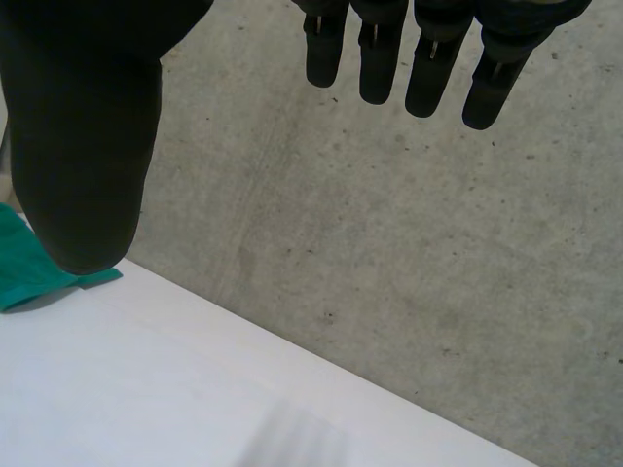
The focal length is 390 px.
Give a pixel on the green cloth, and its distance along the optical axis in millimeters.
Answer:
[23,277], 472 millimeters

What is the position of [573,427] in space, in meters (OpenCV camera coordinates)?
(0.418, 0.311, 0.598)

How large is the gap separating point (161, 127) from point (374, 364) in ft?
1.94

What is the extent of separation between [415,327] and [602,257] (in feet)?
0.98

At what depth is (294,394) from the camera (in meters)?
0.53

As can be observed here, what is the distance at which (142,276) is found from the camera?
71.6cm

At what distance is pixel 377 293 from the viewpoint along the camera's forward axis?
2.156 feet

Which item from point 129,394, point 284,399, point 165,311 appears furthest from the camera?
point 165,311

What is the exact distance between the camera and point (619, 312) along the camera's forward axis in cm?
57.2

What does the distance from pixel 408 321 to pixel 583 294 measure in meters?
0.27

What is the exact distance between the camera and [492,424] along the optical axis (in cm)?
62.6

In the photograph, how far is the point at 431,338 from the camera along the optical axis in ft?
2.10

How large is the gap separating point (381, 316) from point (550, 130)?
0.39 meters

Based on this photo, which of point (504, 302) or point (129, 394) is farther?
point (504, 302)

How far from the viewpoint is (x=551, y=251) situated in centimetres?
58.9

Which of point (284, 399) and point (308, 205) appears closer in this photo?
point (284, 399)

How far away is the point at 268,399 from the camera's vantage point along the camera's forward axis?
498 millimetres

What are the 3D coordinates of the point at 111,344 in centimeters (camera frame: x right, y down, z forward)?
(-24.7, 14.4, 47.8)
